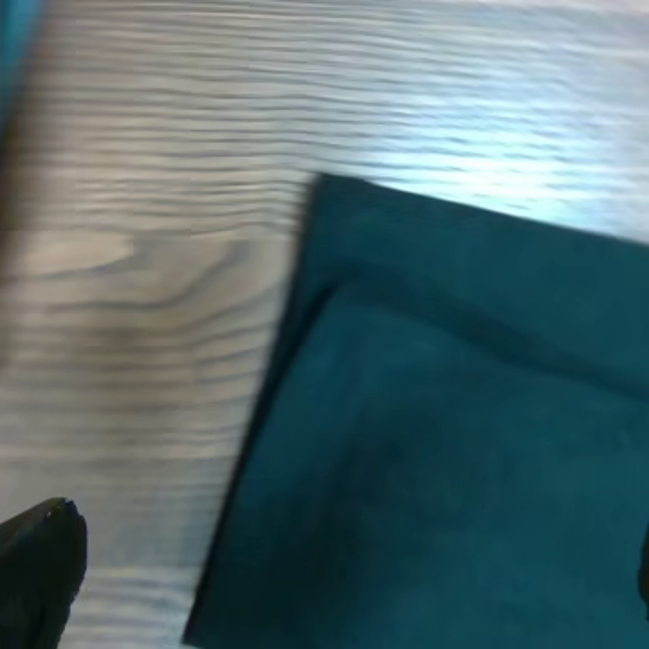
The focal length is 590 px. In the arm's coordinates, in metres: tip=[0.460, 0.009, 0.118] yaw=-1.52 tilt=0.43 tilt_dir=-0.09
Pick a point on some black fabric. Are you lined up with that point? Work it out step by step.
Black fabric: pixel (547, 381)
Where the gripper would land: (342, 408)
Offset right in the image: about 0.077 m
Offset up in the image: about 0.010 m
Image right, in the arm's axes = (cos(yaw), sin(yaw)) = (cos(-1.52), sin(-1.52)) = (0.051, -0.999)
Image up, in the arm's axes = (-sin(yaw), cos(yaw)) = (0.999, 0.051)
Move = offset right * image right + offset up * image up = 0.077 * (0.051, -0.999) + 0.010 * (0.999, 0.051) = (0.014, -0.076) m
New position = tip + move = (0.460, 0.009) + (0.014, -0.076) = (0.474, -0.067) m
Distance to move = sqrt(0.014^2 + (-0.076)^2) = 0.077 m
Lined up (within 0.02 m)? 0.077 >= 0.02, so no
